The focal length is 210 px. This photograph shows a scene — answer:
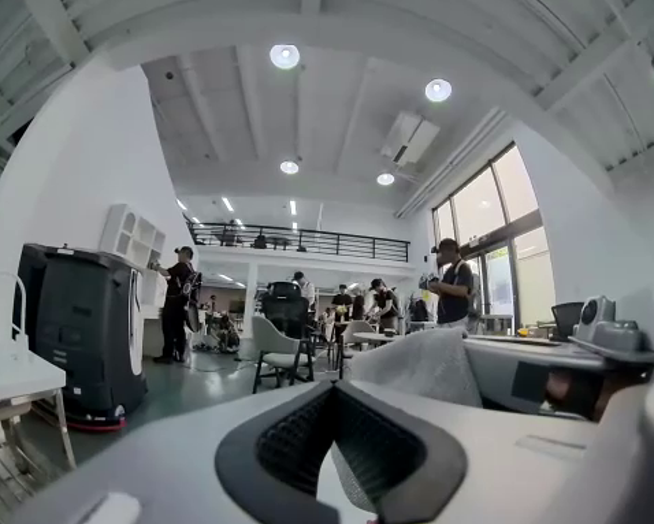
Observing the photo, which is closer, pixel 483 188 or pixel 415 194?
pixel 483 188

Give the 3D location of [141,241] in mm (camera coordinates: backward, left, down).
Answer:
(-2226, 2459, -318)

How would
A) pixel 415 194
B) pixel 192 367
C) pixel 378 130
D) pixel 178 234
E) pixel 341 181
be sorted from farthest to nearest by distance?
pixel 341 181 → pixel 415 194 → pixel 378 130 → pixel 178 234 → pixel 192 367

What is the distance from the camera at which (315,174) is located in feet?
22.522

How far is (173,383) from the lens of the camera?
5.073ft

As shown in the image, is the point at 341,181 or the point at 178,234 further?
the point at 341,181

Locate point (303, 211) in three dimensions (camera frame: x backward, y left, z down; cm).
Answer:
(-733.7, 86.2, -182.7)

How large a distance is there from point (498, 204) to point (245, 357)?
19.531 ft

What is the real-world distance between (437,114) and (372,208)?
143.56 inches

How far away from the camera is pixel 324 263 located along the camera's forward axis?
20.733 feet

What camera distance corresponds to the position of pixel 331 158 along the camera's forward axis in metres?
6.409

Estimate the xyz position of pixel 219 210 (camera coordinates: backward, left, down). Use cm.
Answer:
(-742.1, 411.9, -204.5)

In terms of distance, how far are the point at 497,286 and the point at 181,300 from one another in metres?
5.683

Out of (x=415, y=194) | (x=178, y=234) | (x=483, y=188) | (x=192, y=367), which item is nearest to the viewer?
(x=192, y=367)

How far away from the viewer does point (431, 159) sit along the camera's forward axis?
5275 millimetres

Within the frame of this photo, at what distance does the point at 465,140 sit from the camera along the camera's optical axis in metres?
3.766

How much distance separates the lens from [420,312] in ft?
16.701

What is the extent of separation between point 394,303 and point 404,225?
4.639 metres

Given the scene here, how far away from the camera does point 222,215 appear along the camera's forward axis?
7537 mm

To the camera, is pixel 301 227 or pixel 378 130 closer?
pixel 378 130

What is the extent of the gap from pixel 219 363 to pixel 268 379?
105.5 centimetres

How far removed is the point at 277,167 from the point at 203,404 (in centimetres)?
696.5

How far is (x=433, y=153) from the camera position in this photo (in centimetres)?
521.0
